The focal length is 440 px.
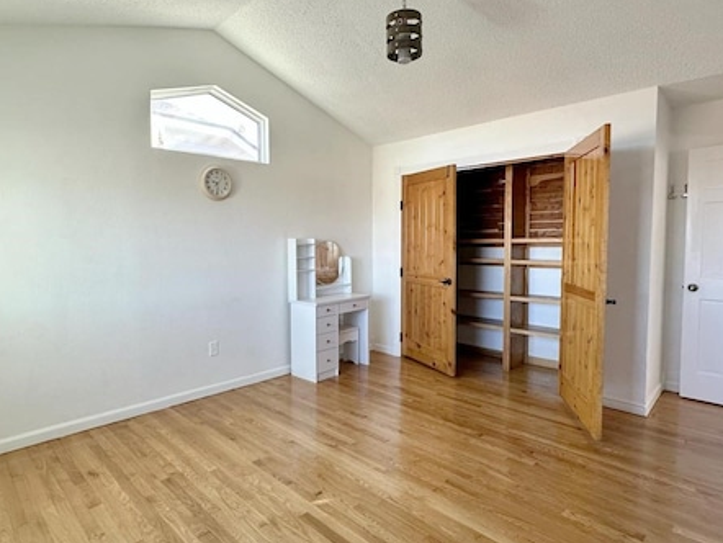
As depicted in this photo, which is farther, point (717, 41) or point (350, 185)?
point (350, 185)

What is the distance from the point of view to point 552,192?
4480 millimetres

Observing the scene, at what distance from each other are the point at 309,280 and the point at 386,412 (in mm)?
1573

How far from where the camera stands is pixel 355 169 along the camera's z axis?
488 cm

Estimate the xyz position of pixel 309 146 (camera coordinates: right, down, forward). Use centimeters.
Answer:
(-53, -128, 439)

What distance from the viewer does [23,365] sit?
2.78m

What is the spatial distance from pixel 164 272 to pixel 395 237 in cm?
248

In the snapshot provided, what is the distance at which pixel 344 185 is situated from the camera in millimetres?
4747

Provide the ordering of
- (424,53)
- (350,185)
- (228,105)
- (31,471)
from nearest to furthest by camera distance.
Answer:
(31,471) < (424,53) < (228,105) < (350,185)

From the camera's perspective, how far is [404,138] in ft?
15.5

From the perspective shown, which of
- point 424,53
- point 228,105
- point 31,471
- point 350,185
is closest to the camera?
point 31,471

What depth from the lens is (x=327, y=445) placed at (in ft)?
9.29

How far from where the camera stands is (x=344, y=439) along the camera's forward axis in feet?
9.60

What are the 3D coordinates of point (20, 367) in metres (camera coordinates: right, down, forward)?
(-2.20, 0.61, 2.77)

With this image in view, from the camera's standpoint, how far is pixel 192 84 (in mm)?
3491

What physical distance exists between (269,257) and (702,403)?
3.81 metres

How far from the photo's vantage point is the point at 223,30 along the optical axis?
3.54 m

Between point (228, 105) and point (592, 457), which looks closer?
point (592, 457)

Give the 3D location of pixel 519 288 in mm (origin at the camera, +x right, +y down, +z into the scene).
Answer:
(1675, 174, 4686)

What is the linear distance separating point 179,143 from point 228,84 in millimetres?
702

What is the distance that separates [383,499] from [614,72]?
3.15 m

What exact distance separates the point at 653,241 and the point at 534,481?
2013 mm

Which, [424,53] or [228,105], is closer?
[424,53]
